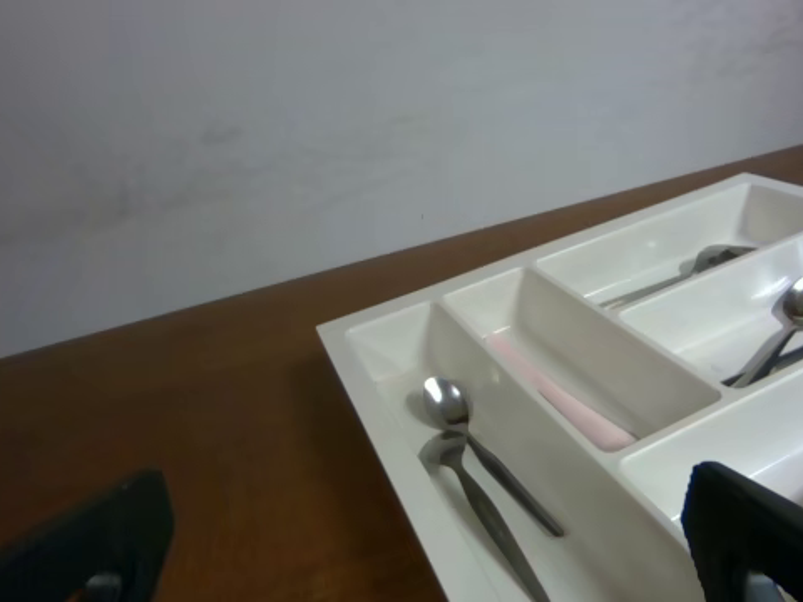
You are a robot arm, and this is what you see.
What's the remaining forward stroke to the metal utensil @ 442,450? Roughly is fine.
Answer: 19 cm in the pointing direction.
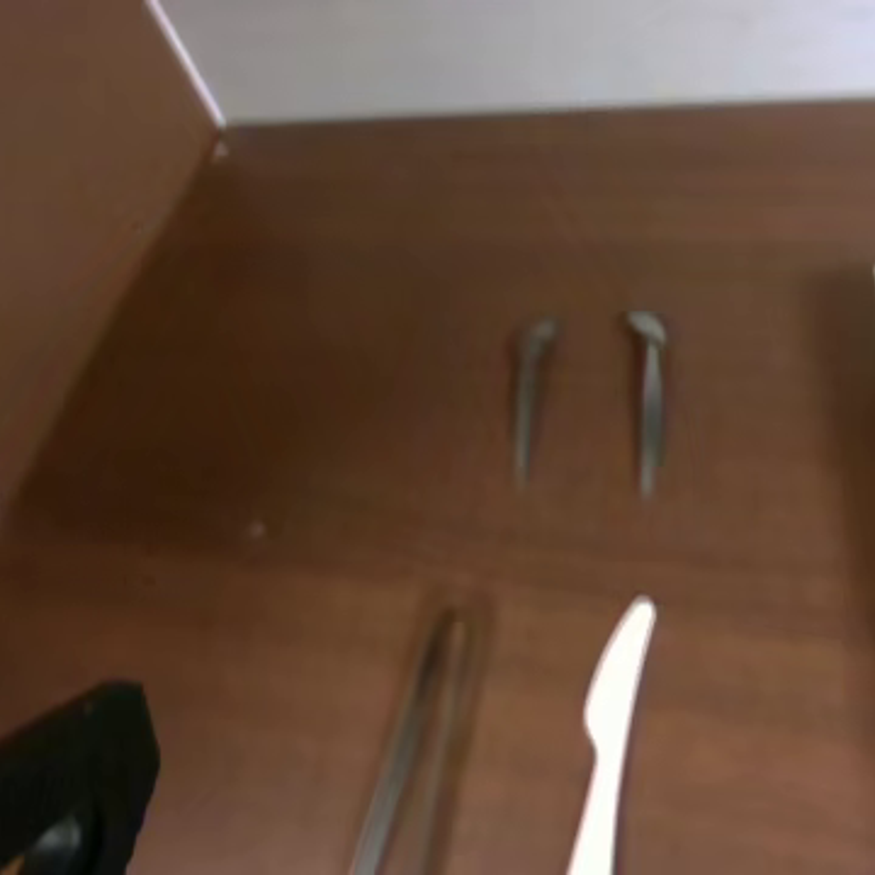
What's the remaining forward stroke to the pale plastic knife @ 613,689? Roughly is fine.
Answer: 24 cm in the pointing direction.
